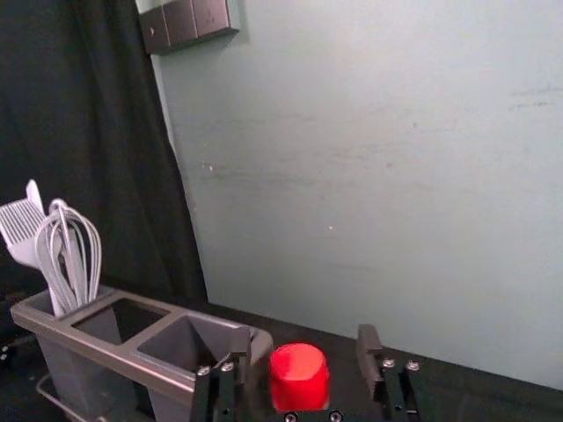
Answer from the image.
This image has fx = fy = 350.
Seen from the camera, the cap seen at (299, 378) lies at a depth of 17.0 centimetres.
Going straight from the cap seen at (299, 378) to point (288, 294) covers 71.7 centimetres.
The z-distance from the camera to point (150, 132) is 87.0 centimetres.
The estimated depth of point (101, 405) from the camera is 29.5 centimetres.
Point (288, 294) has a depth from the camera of 87.6 centimetres.
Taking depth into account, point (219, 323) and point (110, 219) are 73.9 centimetres apart.
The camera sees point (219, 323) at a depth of 23.2 centimetres.
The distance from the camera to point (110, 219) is 86.0 centimetres.
